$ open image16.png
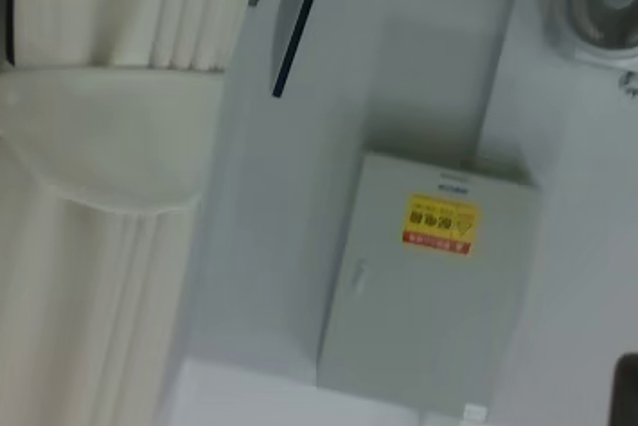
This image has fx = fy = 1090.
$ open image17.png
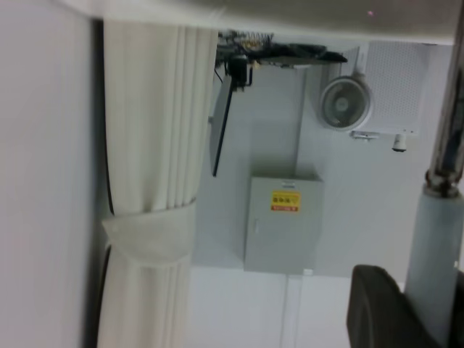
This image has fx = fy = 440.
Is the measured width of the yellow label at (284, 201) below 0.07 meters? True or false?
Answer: False.
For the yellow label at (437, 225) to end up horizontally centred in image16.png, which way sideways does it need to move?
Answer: Left.
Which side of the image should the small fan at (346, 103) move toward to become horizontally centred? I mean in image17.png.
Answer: Left.
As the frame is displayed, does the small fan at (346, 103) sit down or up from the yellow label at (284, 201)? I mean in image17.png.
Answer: Up.
